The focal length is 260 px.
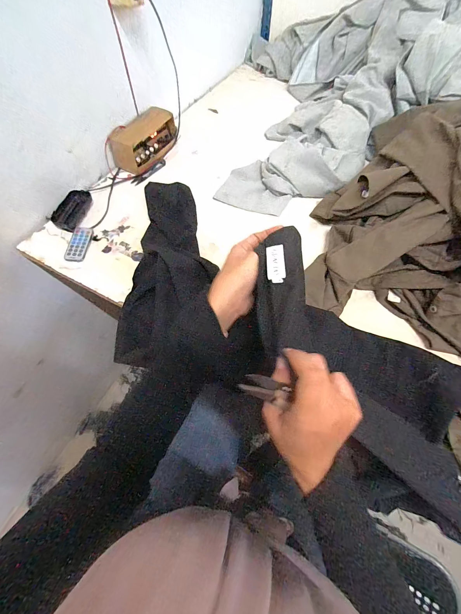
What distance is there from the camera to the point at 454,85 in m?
0.62

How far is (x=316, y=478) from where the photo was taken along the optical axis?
0.803 feet

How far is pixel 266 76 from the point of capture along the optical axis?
35.93 inches

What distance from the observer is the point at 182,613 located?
0.16 meters

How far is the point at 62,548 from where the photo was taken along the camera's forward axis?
0.25m

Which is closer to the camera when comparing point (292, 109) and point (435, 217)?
point (435, 217)

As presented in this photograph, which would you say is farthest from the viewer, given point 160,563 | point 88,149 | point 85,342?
point 85,342

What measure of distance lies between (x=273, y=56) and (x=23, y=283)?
42.49 inches

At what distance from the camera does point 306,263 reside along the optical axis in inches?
21.48

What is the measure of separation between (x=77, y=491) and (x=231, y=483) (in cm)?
25.2

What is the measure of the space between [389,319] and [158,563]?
0.49 metres

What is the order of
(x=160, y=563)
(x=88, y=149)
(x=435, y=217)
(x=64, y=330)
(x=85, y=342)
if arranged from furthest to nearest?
(x=85, y=342)
(x=64, y=330)
(x=88, y=149)
(x=435, y=217)
(x=160, y=563)

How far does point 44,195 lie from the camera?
1.856 ft

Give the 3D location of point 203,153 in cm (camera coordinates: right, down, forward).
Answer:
(-7.4, -42.2, 71.7)

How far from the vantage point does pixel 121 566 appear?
18.1 cm

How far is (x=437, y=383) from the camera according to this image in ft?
1.26

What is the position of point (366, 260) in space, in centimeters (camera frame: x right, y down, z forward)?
(24.8, -8.5, 47.6)

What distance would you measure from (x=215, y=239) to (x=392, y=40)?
2.511 feet

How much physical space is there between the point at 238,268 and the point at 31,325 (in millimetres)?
650

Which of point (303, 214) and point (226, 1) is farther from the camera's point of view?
point (226, 1)

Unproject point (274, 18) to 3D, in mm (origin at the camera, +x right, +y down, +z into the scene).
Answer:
(159, -1044, 941)

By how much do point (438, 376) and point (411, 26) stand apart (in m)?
0.91

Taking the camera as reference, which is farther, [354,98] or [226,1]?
[226,1]
